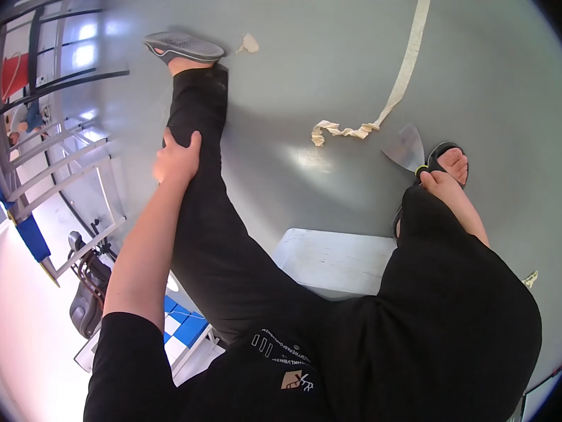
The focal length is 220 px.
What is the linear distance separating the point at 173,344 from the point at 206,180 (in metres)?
1.524

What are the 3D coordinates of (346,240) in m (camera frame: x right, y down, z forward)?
(0.176, 0.078, 0.559)

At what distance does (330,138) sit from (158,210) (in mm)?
380

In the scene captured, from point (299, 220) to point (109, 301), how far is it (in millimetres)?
496

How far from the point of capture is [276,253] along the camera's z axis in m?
0.564

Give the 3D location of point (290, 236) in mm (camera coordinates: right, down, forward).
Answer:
(28, 74, 616)

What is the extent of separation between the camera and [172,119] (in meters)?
0.441

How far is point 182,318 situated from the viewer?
4.978 feet

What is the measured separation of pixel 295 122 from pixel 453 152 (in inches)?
14.59

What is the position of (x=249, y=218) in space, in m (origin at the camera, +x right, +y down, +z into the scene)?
(-0.095, 0.023, 0.654)

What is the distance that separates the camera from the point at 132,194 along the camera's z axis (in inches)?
41.76

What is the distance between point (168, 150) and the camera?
411 millimetres

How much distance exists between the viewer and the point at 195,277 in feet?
1.347

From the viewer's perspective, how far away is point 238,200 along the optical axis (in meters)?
0.631

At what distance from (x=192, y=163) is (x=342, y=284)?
416 millimetres

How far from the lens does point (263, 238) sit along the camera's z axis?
66.5cm

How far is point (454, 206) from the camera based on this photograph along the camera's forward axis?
24.1 cm

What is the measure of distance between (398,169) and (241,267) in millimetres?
395
